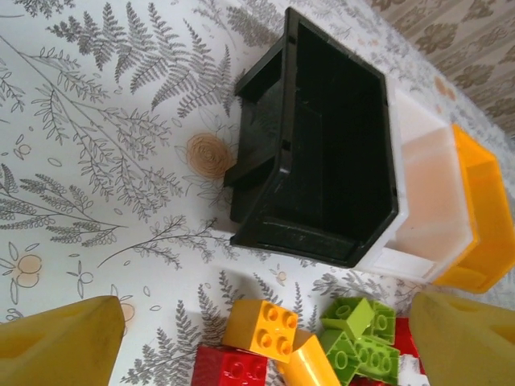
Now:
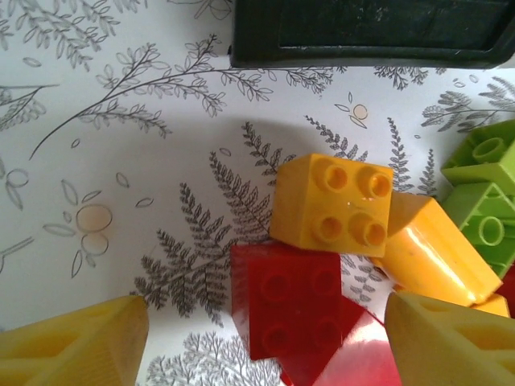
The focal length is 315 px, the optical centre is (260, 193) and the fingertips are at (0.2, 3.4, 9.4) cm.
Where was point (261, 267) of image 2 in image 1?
[230, 357]
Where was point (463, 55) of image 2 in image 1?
[334, 261]
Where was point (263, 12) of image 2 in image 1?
[255, 229]
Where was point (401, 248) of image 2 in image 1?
[295, 360]
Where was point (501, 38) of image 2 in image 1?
[350, 258]
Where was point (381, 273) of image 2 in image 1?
[281, 378]
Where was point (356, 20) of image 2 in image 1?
[291, 238]
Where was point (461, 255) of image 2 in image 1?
[325, 372]
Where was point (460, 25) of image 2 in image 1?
[334, 248]
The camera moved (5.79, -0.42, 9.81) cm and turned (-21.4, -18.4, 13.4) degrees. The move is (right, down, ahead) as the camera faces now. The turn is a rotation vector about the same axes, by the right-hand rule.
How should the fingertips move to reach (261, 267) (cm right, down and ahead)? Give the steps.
Match in image 1: (230, 357)
Lens distortion: small
Corrected for the turn = (230, 357) rotated by (21.4, 18.4, -13.4) degrees = (354, 221)
Shift in x = 354 − 261 = 93 px
Pixels from centre = 354 − 260 = 94 px
Depth = (focal length × move right − pixels from centre × move ahead) / shift = (315 × 5.79 − 94 × 9.81) / 93 = (1823.85 − 922.14) / 93 = 901.71 / 93 = 9.7 cm
Right of the camera = (x − centre x) × depth / focal length = (261 − 260) × 9.7 / 315 = 0.0 cm
Down from the camera = (y − centre y) × depth / focal length = (267 − 193) × 9.7 / 315 = 2.3 cm
From the fingertips = (right, down, depth) − fingertips = (0.0, 2.3, 9.7) − (0.2, 3.4, 9.4) = (-0.2, -1.1, 0.3) cm
Between the fingers? maybe
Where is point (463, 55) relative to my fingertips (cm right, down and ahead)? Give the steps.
Match in image 1: (334, 261)
Lens distortion: small
Corrected for the turn = (334, 261) rotated by (21.4, 18.4, -13.4) degrees = (456, 108)
Shift in y = 108 − 55 = 53 px
Pixels from centre = 108 − 193 = -85 px
Depth = (focal length × move down − pixels from centre × move ahead) / shift = (315 × (-0.42) − (-85) × 9.81) / 53 = (-132.3 − (-833.85)) / 53 = 701.55 / 53 = 13.2 cm
Right of the camera = (x − centre x) × depth / focal length = (463 − 260) × 13.2 / 315 = 8.5 cm
Down from the camera = (y − centre y) × depth / focal length = (55 − 193) × 13.2 / 315 = -5.8 cm
From the fingertips = (right, down, depth) − fingertips = (8.5, -5.8, 13.2) − (0.2, 3.4, 9.4) = (8.3, -9.2, 3.8) cm
Between the fingers? no
